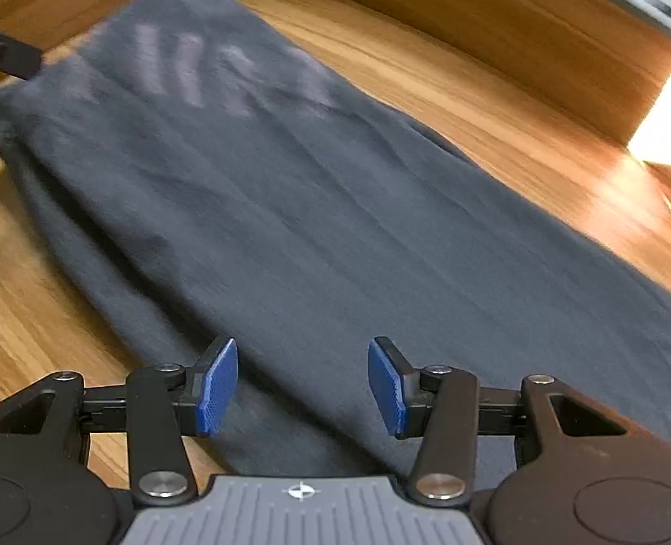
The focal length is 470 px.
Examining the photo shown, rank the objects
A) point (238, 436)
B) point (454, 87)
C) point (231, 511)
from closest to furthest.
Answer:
point (231, 511)
point (238, 436)
point (454, 87)

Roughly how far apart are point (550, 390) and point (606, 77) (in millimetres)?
446

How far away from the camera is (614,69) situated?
0.381 m

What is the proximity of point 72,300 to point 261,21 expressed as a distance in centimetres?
24.3

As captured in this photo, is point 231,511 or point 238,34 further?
point 238,34

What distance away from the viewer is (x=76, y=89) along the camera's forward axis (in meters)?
0.263

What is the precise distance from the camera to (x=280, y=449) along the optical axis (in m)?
0.216

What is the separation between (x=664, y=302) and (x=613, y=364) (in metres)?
0.083

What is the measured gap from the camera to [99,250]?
0.239 metres

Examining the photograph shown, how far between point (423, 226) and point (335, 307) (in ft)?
0.281

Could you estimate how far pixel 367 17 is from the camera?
0.485 m

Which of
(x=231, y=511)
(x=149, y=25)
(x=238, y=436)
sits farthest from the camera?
(x=149, y=25)

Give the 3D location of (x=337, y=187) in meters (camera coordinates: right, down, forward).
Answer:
(0.001, -0.053, 0.285)

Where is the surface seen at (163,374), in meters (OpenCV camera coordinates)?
(-0.035, 0.022, 0.090)

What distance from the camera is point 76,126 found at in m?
0.251

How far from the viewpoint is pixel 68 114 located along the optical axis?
25.2 centimetres

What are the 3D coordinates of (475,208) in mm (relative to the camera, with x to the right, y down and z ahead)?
(96, -42, 306)

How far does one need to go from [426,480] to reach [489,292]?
0.238 metres

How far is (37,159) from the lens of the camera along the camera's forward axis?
0.241 meters

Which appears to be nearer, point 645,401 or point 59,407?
point 59,407

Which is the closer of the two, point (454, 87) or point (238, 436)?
point (238, 436)

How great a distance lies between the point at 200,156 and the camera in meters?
0.273

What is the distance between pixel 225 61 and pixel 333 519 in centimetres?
31.4
